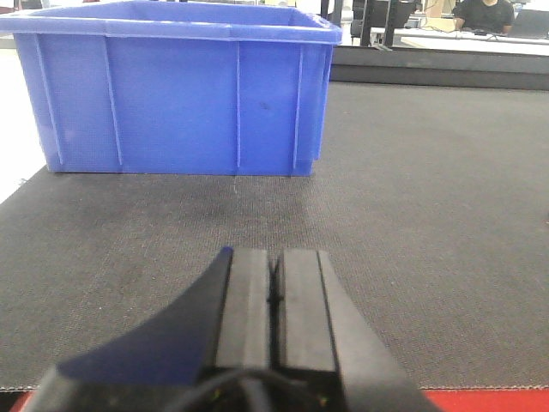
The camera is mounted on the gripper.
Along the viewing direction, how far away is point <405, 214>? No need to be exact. Point <405, 214> sits about 446 millimeters away.
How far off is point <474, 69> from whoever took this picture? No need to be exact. Estimated at 1051 millimeters.
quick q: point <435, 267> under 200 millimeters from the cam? no
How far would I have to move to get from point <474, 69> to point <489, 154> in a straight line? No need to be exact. Roughly 520 millimeters.
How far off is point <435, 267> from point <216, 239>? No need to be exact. Close to 190 millimeters.
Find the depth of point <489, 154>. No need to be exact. It's 629 millimeters away.
